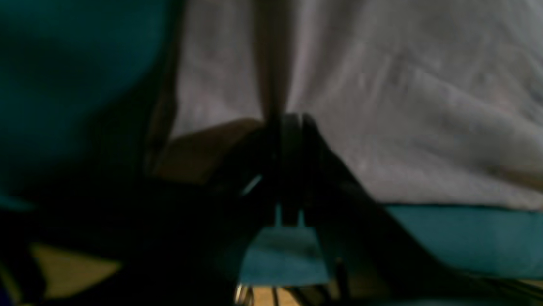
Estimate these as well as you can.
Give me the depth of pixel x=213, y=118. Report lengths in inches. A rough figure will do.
4in
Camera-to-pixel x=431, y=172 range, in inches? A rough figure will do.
6in
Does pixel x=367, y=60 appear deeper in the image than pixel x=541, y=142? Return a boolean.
false
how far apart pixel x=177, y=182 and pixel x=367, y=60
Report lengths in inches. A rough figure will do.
4in
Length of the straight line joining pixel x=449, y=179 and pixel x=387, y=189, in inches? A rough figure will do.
2in
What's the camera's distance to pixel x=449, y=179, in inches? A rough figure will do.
6in
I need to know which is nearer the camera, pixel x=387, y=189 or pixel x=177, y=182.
pixel x=177, y=182
